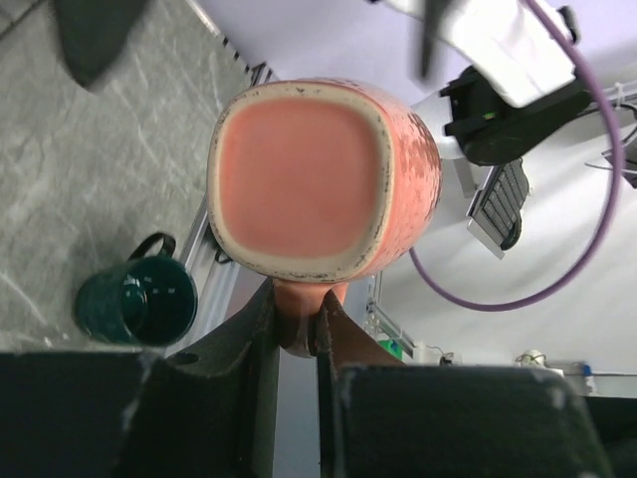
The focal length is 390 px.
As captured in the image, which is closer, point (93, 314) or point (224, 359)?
point (224, 359)

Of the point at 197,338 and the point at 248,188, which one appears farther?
the point at 197,338

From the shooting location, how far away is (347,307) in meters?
0.860

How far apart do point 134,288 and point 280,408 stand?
319 millimetres

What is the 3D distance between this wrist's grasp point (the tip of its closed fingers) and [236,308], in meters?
0.443

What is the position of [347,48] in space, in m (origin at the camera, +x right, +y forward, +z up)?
(0.054, 0.685, 0.341)

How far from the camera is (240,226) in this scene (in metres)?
0.088

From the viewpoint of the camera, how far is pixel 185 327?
1.284 ft

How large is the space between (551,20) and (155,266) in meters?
0.400

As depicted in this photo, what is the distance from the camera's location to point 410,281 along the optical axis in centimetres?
151.7

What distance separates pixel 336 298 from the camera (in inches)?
4.82

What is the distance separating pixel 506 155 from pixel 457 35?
157 mm

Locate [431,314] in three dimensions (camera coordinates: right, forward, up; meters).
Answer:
(0.505, 1.718, -0.321)

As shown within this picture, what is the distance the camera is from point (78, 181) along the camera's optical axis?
1.334 feet

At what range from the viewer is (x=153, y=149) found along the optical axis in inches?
19.41

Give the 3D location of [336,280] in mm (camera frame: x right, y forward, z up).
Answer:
(4, 87, -9)

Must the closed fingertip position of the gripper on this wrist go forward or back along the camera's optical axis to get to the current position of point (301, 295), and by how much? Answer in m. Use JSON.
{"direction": "back", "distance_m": 0.036}

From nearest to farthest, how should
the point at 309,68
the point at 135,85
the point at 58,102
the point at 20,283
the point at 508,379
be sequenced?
the point at 508,379 → the point at 20,283 → the point at 58,102 → the point at 135,85 → the point at 309,68

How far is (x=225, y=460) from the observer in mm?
63

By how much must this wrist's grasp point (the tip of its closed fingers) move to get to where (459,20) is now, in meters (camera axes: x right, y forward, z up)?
(0.106, 0.123, 0.174)

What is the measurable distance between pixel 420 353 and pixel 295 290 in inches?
42.16

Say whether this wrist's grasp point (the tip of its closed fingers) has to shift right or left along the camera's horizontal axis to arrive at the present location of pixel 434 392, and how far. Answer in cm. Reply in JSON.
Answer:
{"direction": "right", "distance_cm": 1.6}

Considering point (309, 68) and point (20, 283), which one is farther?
point (309, 68)

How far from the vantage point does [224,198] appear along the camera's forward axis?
0.288 feet

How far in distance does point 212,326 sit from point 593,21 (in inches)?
29.50

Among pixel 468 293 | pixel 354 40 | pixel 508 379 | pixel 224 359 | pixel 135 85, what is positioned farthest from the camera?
pixel 468 293

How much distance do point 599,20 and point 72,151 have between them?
77.8cm
